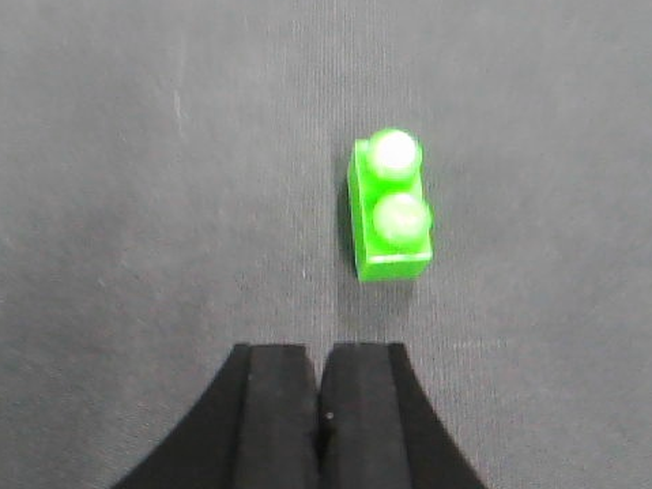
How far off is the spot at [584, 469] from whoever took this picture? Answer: 33.2 cm
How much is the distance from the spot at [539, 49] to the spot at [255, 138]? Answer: 18.1 cm
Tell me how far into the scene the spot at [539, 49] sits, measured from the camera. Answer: 40.5 cm
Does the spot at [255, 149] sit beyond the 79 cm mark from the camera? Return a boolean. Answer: false
